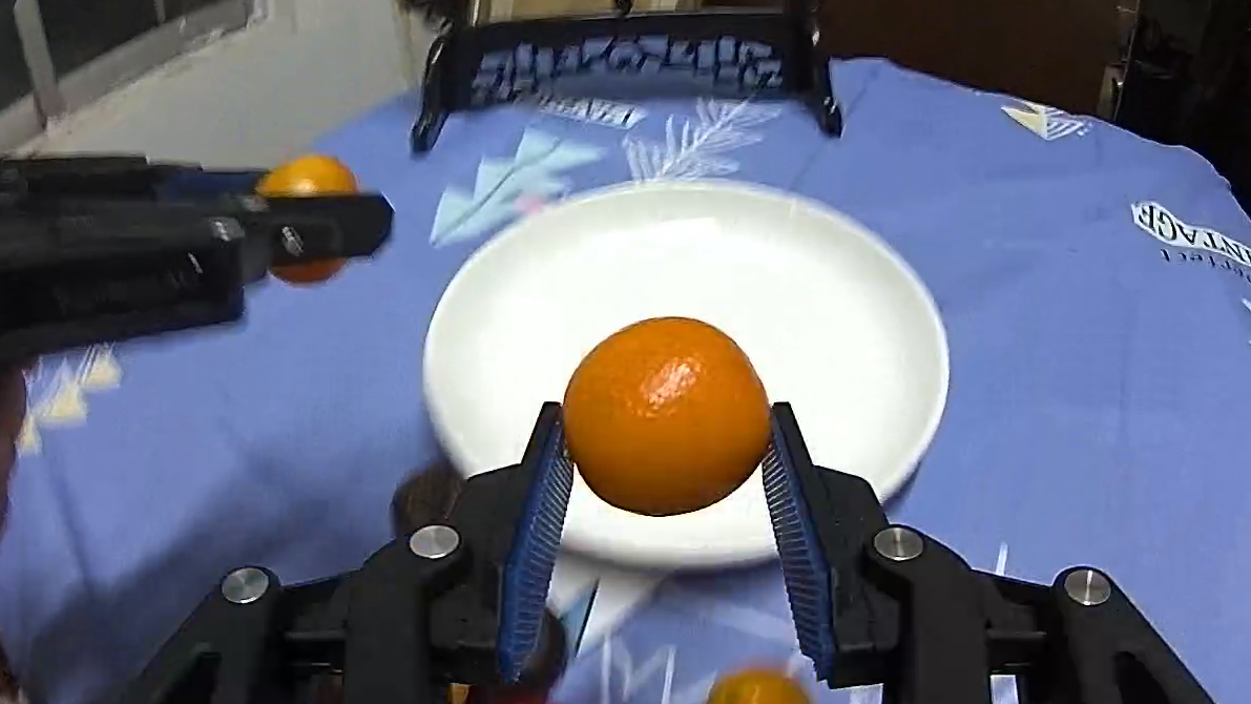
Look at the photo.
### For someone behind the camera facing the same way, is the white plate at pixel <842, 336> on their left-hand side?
No.

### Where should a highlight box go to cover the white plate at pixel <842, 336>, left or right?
Right.

